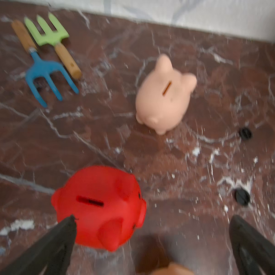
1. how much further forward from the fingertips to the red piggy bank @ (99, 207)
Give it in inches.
2.5 inches
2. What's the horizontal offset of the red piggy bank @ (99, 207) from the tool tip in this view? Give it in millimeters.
61 millimeters left
